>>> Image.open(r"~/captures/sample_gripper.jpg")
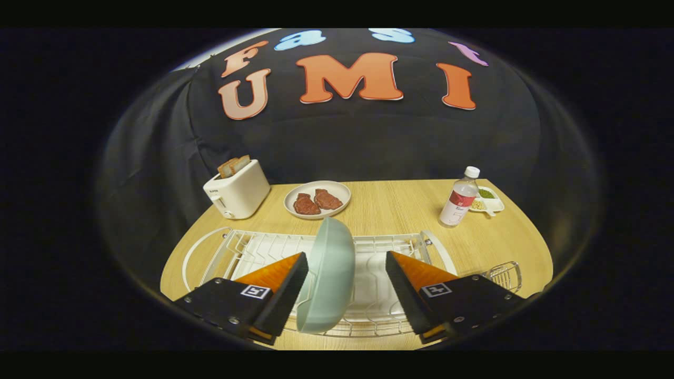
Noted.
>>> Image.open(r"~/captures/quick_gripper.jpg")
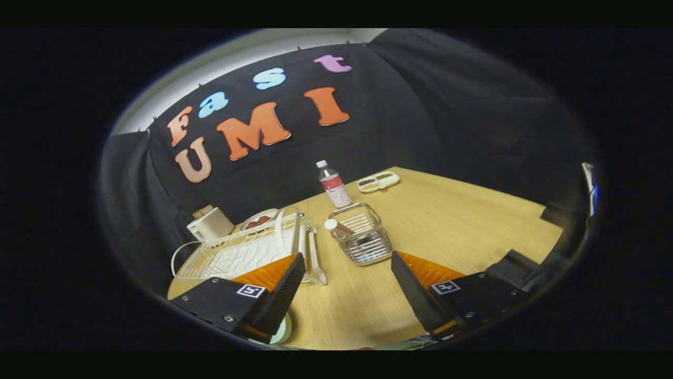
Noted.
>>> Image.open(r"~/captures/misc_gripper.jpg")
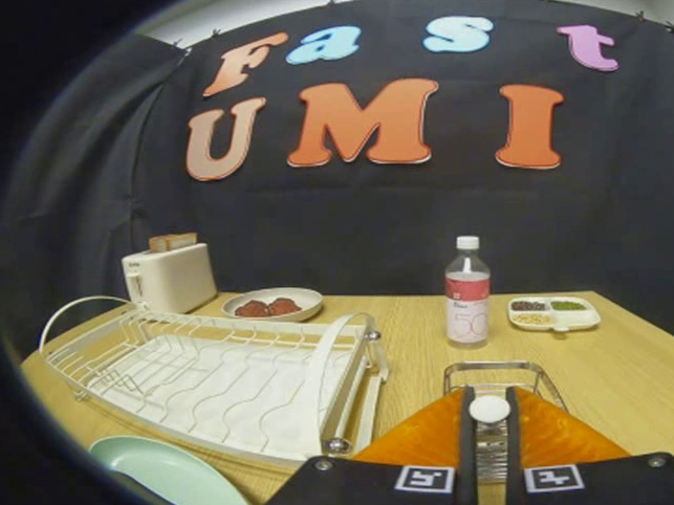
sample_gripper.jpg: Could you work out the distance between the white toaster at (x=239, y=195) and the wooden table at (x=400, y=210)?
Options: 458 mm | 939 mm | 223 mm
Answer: 458 mm
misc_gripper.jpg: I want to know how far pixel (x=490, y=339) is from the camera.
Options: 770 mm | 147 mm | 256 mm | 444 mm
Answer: 444 mm
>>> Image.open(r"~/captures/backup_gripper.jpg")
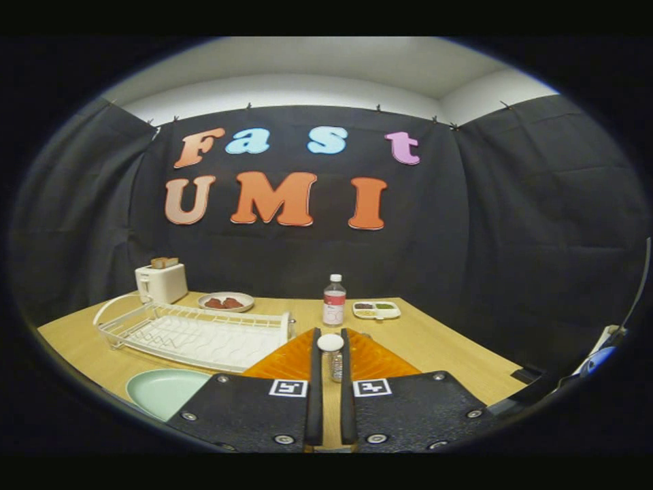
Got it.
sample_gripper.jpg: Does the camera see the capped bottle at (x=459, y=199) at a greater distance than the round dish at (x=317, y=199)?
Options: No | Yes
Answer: No
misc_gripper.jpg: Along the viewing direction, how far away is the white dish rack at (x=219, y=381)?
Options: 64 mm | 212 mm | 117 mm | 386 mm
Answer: 386 mm
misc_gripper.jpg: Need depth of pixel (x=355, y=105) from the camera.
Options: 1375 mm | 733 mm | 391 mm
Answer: 733 mm
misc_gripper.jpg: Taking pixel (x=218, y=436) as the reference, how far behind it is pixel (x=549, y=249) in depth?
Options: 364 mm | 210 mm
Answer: 364 mm
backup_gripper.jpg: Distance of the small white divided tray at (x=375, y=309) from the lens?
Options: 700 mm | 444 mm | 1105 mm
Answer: 700 mm
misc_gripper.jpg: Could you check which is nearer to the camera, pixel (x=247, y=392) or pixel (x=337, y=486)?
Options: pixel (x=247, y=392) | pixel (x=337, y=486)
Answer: pixel (x=337, y=486)
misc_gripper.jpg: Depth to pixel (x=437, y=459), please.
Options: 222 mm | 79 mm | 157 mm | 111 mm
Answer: 79 mm
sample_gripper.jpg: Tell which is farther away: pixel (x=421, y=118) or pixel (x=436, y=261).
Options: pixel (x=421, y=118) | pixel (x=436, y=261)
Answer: pixel (x=421, y=118)
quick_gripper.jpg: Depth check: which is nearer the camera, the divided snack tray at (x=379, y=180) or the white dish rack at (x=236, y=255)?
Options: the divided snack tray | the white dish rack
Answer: the white dish rack
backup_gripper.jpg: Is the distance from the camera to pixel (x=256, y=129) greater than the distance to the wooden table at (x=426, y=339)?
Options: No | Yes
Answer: Yes
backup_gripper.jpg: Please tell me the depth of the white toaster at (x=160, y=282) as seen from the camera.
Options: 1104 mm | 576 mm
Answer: 576 mm
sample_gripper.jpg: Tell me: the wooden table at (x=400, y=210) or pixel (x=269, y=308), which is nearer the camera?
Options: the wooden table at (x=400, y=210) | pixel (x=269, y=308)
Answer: pixel (x=269, y=308)
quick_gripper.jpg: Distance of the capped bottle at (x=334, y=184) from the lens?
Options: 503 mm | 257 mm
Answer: 503 mm
